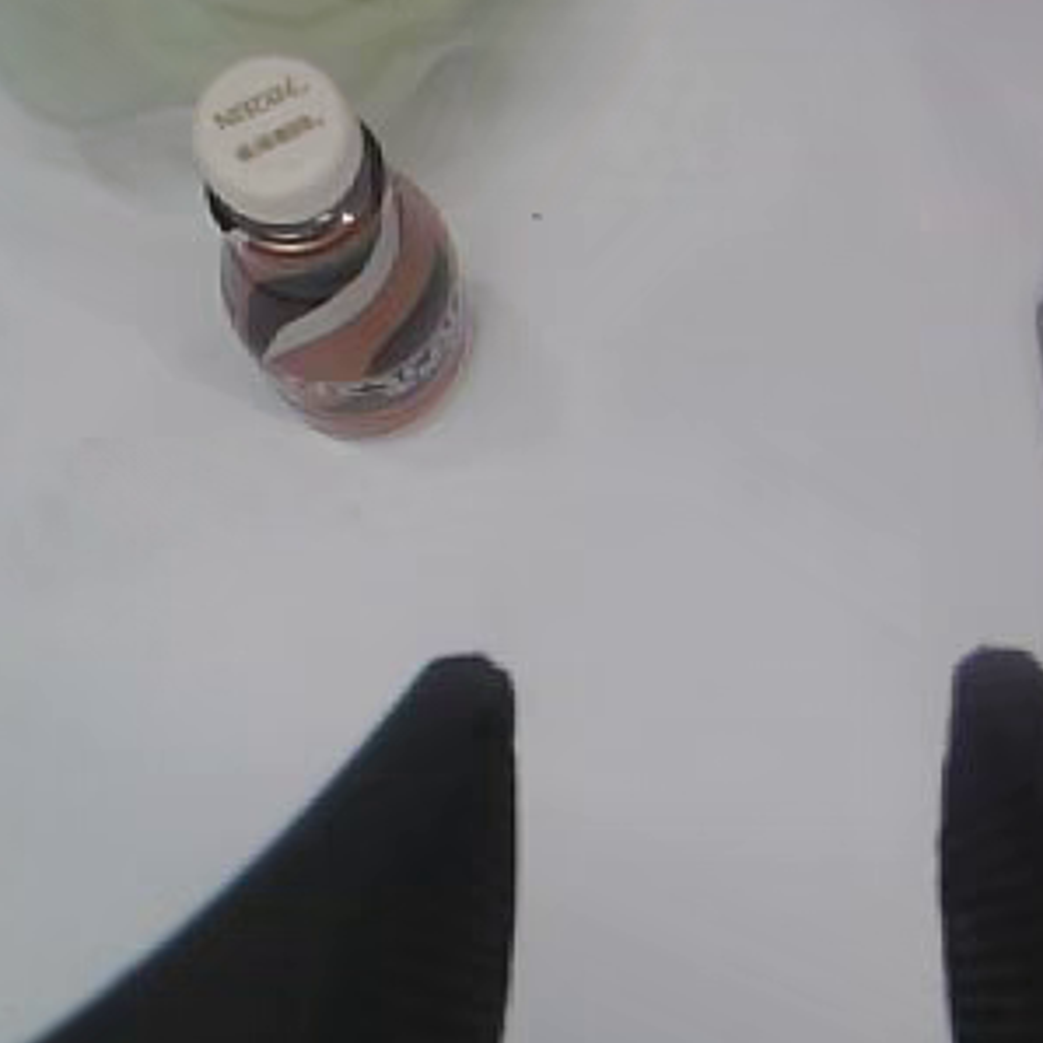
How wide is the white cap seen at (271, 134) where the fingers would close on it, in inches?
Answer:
It measures about 1.3 in.
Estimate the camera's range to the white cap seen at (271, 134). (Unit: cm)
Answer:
Roughly 34.5 cm from the viewpoint.
